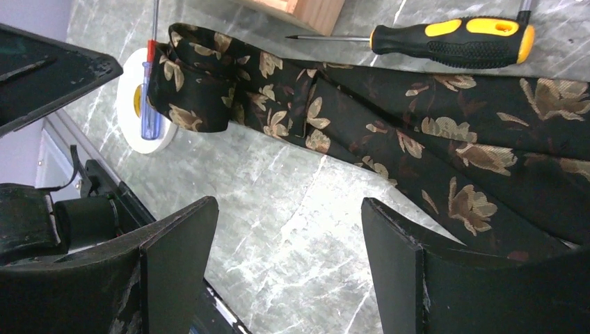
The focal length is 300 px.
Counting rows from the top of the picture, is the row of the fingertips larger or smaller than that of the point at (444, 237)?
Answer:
Smaller.
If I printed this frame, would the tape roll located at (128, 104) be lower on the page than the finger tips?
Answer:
No.
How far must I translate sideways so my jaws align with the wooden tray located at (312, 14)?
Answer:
Right: 13mm.
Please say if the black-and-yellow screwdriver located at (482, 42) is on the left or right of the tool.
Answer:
Right.
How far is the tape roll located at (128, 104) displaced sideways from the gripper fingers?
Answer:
Left: 207mm.
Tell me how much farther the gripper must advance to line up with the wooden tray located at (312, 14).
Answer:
119mm.
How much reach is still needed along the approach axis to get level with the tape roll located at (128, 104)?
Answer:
212mm.
